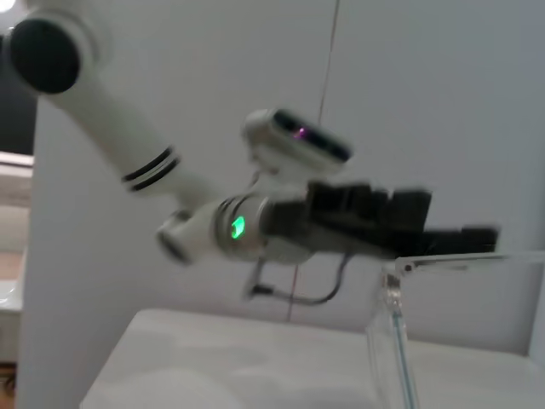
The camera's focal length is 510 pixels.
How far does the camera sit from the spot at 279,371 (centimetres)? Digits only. 60.9
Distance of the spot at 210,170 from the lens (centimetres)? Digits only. 74.5
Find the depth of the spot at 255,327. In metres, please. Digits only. 0.752
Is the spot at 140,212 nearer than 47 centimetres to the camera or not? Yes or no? No
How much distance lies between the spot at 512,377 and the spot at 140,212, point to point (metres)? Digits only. 0.572
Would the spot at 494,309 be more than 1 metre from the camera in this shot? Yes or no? No
